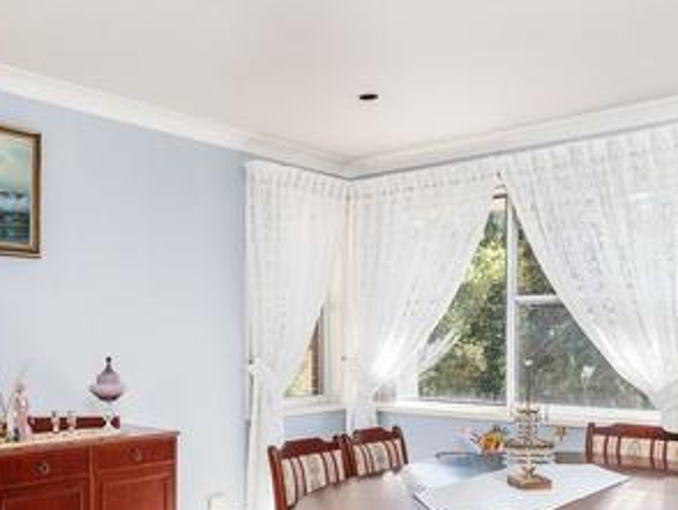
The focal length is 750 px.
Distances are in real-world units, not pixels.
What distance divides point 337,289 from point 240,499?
1.64 metres

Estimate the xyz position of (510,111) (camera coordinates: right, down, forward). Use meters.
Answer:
(0.91, -0.74, 4.28)

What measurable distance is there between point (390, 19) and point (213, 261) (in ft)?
6.31

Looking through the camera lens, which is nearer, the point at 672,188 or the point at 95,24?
the point at 95,24

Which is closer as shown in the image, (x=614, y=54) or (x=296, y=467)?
(x=296, y=467)

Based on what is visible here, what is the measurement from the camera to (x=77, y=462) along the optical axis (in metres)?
3.15

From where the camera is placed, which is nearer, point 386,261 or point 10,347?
point 10,347

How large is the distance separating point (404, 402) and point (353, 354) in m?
0.48

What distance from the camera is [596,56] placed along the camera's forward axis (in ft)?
11.6

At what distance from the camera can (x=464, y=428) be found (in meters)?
4.65

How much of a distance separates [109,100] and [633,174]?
2.76 m

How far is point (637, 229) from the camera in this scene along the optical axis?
4.11 meters

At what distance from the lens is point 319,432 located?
198 inches

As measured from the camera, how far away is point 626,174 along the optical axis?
418 centimetres

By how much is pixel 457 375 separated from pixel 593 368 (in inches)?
35.0

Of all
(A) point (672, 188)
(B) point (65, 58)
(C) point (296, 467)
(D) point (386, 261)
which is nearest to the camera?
(C) point (296, 467)

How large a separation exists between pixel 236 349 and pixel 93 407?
1.04 metres

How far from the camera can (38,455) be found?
3.00m

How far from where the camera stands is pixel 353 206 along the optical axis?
5322 mm

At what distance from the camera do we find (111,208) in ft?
13.0

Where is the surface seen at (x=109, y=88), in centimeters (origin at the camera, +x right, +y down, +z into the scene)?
(-116, -81, 383)

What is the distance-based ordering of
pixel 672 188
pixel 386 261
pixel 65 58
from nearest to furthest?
1. pixel 65 58
2. pixel 672 188
3. pixel 386 261

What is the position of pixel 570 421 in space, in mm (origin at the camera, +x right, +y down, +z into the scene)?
(1326, 971, 4344)
